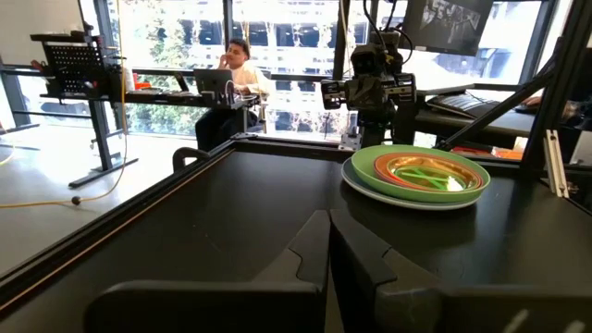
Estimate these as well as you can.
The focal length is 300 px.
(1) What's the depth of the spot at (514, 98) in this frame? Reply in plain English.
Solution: From the lens, the spot at (514, 98) is about 64 cm away.
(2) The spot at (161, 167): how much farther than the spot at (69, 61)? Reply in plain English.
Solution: Along the optical axis, the spot at (161, 167) is offset behind the spot at (69, 61) by 86 cm.
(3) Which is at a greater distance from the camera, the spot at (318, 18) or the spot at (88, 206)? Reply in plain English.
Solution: When the spot at (318, 18) and the spot at (88, 206) are compared by camera distance, the farther is the spot at (318, 18).
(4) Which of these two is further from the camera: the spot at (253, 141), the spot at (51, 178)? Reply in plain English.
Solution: Of the spot at (253, 141) and the spot at (51, 178), the one farther from the camera is the spot at (51, 178).
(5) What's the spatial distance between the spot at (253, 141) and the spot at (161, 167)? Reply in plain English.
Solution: As the crow flies, the spot at (253, 141) to the spot at (161, 167) is 241 cm.
